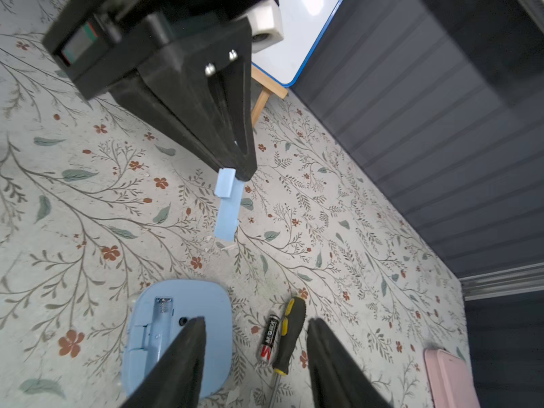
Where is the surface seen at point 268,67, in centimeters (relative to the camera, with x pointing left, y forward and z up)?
(0.7, 37.5, 21.1)

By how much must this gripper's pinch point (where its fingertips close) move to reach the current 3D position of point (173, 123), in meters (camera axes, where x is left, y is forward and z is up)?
(0.042, 0.010, 0.084)

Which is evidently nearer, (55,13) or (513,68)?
(55,13)

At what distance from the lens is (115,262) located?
224 mm

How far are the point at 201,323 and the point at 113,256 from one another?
0.623 feet

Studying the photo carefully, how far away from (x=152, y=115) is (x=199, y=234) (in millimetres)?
204

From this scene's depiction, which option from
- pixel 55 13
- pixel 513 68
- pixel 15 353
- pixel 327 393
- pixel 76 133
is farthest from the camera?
pixel 513 68

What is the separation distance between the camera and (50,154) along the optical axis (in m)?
0.228

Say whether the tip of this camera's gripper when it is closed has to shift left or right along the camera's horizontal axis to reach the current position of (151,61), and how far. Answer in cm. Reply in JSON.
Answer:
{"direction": "left", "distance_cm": 3.9}

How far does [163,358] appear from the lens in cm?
7.1

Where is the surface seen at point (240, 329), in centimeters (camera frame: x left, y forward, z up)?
(3.8, 26.9, -13.7)

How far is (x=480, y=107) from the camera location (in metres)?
0.489

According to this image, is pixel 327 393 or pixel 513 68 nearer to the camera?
pixel 327 393

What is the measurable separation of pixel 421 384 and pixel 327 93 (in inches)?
23.50

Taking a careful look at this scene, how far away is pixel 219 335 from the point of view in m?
0.216

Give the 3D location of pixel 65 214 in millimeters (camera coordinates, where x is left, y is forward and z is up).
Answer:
(206, 215, -10)

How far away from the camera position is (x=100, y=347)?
19.3cm

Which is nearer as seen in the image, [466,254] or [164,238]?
[164,238]

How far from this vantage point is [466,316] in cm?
60.1

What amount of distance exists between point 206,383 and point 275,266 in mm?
163

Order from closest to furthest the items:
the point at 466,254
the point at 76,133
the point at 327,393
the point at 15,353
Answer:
the point at 327,393 < the point at 15,353 < the point at 76,133 < the point at 466,254

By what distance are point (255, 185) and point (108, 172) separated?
0.205 m

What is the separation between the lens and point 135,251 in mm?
238

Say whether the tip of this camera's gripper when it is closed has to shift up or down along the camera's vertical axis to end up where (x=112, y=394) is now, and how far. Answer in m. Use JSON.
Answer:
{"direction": "down", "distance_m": 0.100}

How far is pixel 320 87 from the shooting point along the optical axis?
605 mm

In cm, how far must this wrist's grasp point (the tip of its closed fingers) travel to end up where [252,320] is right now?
20.5

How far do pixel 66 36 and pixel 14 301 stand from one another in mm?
208
